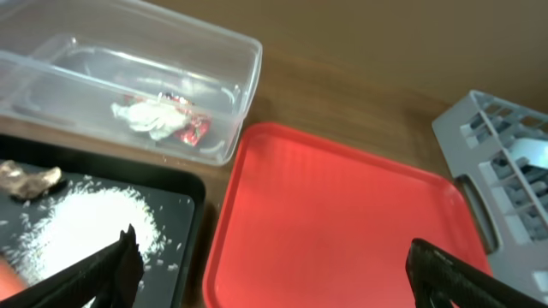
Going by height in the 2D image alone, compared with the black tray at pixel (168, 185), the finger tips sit lower.
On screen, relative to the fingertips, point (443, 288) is lower.
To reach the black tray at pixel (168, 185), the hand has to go left.
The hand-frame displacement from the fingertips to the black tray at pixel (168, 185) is 13.1 cm to the left, 11.3 cm down and 22.1 cm forward.
